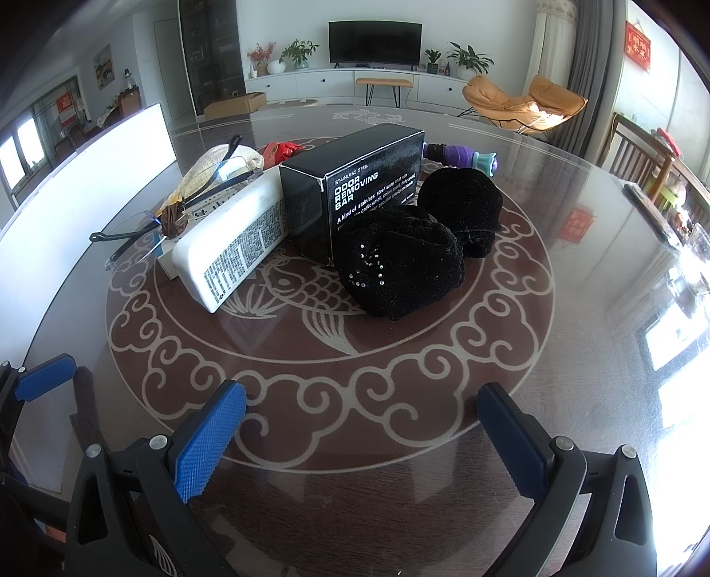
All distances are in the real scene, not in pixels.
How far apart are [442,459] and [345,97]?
9.315 ft

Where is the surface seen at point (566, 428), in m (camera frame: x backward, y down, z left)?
(-0.095, 0.061, -0.101)

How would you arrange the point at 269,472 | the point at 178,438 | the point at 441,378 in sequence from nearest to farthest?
1. the point at 178,438
2. the point at 269,472
3. the point at 441,378

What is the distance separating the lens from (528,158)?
28.3 cm

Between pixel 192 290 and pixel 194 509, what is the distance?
0.100 meters

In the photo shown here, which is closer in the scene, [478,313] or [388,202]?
[478,313]

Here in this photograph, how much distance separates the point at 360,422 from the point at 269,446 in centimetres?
3.9

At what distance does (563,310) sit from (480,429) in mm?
97

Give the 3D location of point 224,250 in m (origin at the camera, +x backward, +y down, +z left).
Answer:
(-0.112, -0.025, 0.062)

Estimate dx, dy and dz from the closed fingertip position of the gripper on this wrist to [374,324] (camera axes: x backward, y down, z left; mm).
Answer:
(-2, -27, -6)

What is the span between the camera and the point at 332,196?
115 mm

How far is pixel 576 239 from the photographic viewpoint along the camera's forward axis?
0.181 metres

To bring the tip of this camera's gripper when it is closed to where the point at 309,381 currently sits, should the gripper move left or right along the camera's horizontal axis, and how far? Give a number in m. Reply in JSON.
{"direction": "left", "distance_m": 0.023}

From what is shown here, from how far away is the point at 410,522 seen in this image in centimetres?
7.8

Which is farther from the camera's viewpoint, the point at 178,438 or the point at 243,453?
the point at 243,453

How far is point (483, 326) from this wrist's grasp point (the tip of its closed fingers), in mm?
67

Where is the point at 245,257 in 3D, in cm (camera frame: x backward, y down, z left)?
(-13.3, -2.5, 6.0)

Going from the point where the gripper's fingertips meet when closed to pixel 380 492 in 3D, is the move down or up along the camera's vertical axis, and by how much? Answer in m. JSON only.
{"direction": "down", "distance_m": 0.036}

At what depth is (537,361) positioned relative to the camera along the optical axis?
11.7 centimetres

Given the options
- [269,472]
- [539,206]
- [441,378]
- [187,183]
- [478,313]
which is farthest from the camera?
[539,206]

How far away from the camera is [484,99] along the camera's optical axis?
1.268 meters

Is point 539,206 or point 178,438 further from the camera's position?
point 539,206

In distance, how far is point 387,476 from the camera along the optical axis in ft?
0.296

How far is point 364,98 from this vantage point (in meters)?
2.038

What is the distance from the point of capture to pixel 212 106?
6.474 feet

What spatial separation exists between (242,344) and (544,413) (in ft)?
0.495

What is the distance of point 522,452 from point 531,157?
15.31 inches
